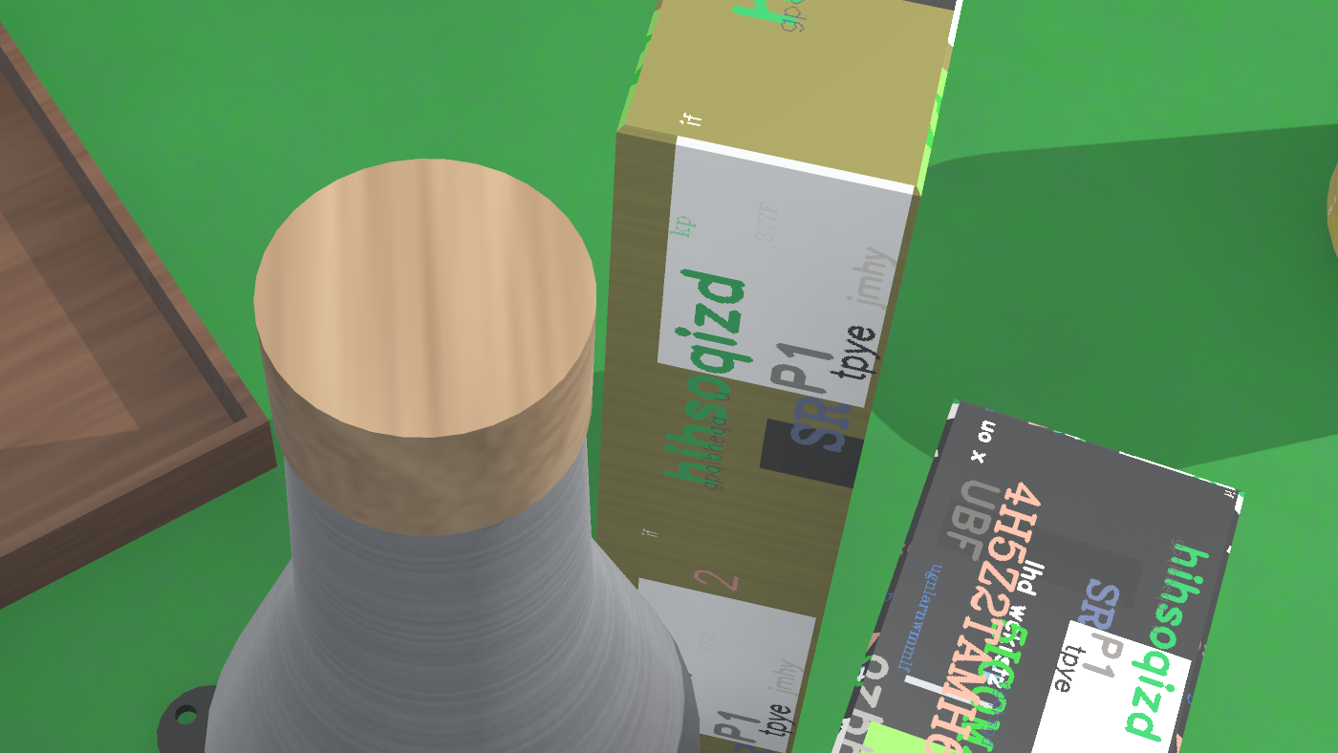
By my estimate, pixel (x=952, y=670) is 26.1cm from the camera.
The Euclidean distance from pixel (x=952, y=670) to pixel (x=985, y=488) measures 2.5cm.
Pixel (x=398, y=505) has a depth from the camera of 20.4cm.
